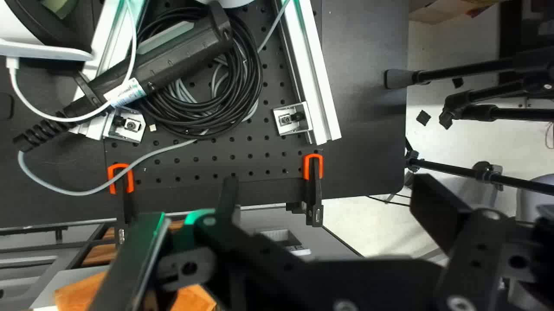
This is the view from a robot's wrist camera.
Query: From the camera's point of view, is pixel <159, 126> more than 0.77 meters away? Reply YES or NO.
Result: NO
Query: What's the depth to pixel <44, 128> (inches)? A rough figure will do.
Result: 15 inches
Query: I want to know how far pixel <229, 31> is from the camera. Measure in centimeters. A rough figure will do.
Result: 40 centimeters
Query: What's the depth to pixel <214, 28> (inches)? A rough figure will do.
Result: 16 inches
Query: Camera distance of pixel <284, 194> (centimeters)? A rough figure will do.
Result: 54 centimeters
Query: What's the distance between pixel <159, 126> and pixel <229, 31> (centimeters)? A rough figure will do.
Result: 18 centimeters
